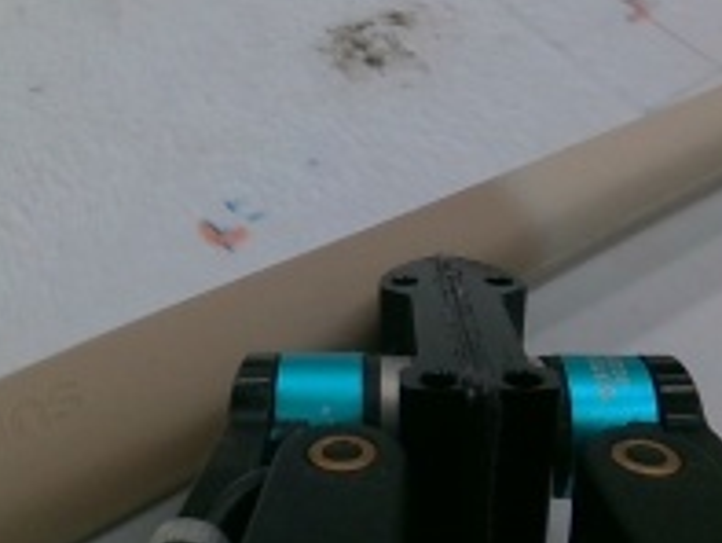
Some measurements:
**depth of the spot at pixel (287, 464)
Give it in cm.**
6.9 centimeters

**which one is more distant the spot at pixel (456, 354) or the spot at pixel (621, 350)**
the spot at pixel (621, 350)

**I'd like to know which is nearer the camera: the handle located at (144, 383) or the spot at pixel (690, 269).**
the handle located at (144, 383)

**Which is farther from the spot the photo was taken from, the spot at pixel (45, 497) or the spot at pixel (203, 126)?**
the spot at pixel (203, 126)

